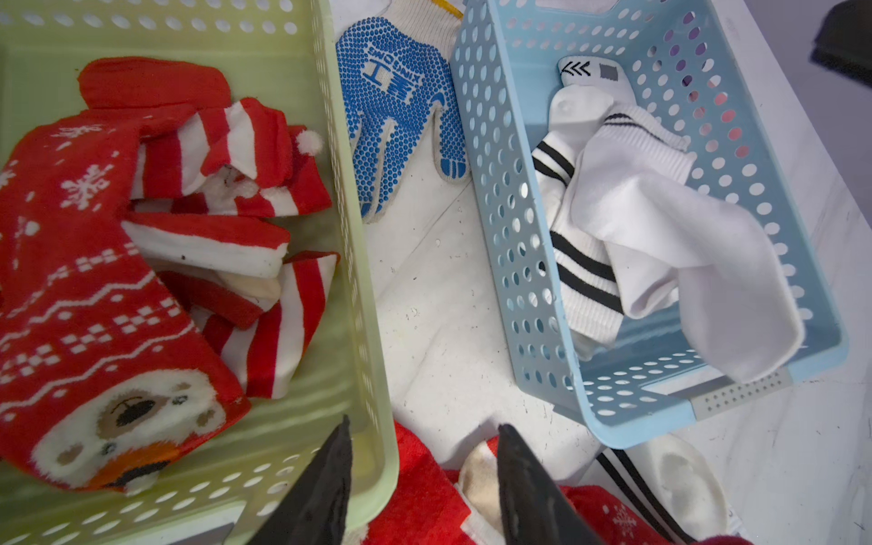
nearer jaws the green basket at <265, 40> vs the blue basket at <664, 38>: green basket
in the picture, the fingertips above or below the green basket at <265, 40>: below
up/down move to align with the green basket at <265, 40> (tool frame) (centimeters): up 12.7
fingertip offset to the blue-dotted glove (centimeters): left 2.8 / up 12.7 / forward 24.8
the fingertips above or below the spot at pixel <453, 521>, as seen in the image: above
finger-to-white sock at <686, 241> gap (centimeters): 18.9
